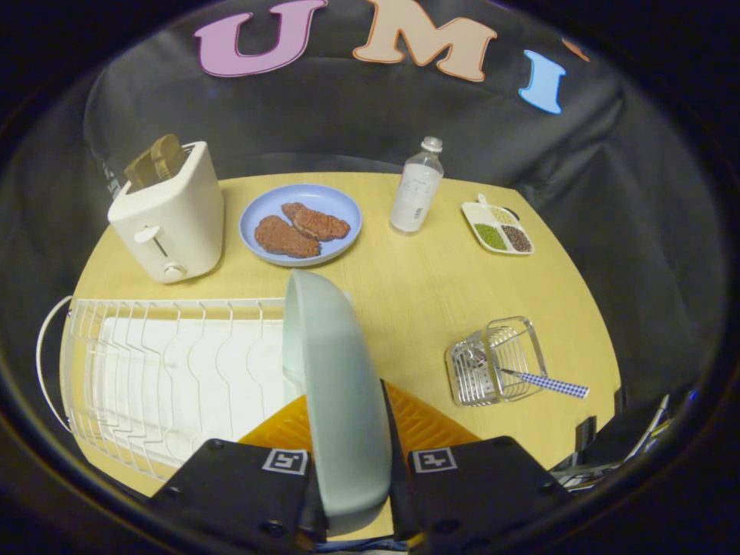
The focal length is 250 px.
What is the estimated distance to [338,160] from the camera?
0.640 m

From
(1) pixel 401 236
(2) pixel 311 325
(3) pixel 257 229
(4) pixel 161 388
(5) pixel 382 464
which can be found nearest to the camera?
(5) pixel 382 464

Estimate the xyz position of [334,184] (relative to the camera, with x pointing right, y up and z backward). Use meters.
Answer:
(-0.076, 0.231, -0.508)

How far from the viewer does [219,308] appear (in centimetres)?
29.7

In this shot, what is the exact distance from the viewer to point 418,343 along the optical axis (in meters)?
0.316

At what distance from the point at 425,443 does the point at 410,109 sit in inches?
28.76

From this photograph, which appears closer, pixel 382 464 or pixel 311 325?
pixel 382 464

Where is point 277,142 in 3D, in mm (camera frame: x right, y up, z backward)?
(-249, 429, -563)

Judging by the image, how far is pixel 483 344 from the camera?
230 millimetres

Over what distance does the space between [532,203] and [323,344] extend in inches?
37.33

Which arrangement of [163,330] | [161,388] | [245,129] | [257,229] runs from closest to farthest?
[161,388], [163,330], [257,229], [245,129]

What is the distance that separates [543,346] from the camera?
33.7cm

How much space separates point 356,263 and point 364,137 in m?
0.459

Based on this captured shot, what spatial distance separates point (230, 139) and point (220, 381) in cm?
67.7

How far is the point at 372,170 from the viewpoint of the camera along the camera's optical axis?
67.7 centimetres

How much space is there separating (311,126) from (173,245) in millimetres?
505

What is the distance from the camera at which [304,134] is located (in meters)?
0.556

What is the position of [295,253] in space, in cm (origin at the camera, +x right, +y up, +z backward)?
(-10.7, 4.1, -35.3)

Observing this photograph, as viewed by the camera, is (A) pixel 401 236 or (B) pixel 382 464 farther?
(A) pixel 401 236

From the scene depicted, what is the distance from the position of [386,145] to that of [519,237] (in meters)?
0.447

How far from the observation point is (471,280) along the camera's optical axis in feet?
1.297

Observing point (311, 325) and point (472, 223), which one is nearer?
point (311, 325)

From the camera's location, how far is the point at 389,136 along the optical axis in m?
0.590
